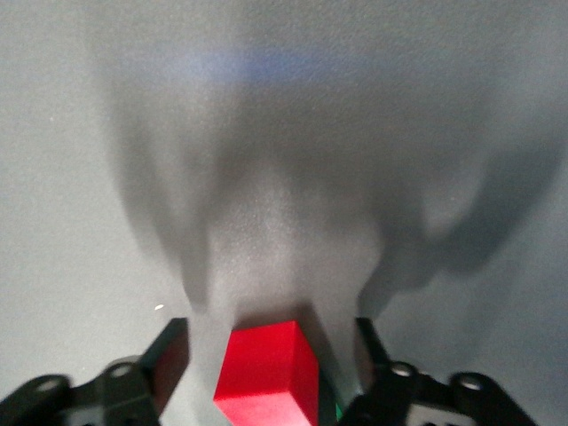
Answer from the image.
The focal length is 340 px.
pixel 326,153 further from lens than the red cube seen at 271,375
No.
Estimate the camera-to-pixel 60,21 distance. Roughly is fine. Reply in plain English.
10 cm or so.
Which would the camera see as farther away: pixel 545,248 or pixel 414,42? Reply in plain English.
Pixel 545,248 is the farther one.
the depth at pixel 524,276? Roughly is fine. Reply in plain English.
14 cm or so.
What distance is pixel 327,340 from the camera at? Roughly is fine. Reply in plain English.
16 cm, roughly.
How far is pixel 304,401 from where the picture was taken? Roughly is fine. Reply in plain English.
It's roughly 14 cm from the lens.
